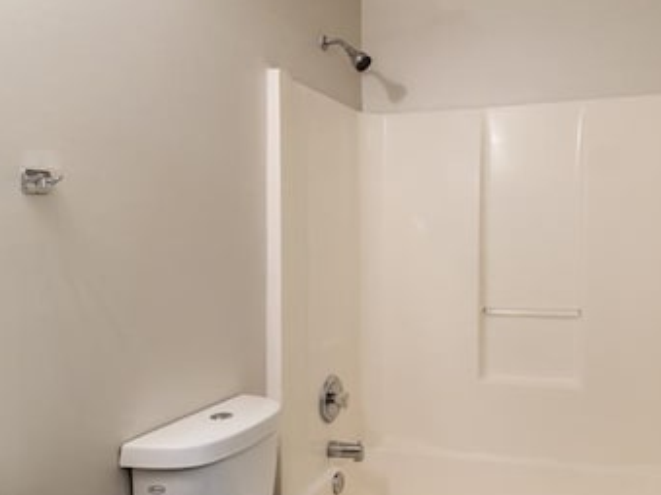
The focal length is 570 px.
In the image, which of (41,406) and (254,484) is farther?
(254,484)

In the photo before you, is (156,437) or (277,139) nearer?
(156,437)

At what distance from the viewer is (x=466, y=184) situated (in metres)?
2.27

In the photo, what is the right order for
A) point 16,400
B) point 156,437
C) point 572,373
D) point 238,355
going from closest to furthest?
point 16,400 → point 156,437 → point 238,355 → point 572,373

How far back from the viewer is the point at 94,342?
129 centimetres

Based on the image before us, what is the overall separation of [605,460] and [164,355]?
1.62 metres

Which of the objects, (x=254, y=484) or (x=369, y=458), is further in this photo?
(x=369, y=458)

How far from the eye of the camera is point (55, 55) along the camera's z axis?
124 cm

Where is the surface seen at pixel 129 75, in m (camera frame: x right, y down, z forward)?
(-0.42, -0.37, 1.39)

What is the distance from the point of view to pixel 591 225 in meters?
2.07

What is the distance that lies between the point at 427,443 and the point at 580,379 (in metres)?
0.68

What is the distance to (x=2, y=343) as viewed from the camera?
3.64ft

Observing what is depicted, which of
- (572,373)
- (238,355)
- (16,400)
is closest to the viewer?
(16,400)

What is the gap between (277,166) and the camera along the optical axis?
1.85 meters

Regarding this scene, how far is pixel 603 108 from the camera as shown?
206 centimetres

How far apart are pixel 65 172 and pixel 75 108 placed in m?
0.13

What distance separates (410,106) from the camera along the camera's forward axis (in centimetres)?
248

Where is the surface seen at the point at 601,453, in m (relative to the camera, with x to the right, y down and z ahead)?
(1.03, 0.79, 2.00)

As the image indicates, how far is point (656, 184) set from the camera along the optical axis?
77.6 inches

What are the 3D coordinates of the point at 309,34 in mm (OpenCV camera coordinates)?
(-56, -754, 2145)

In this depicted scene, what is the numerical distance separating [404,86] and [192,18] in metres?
1.13

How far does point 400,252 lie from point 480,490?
1006mm

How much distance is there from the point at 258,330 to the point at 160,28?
845 millimetres
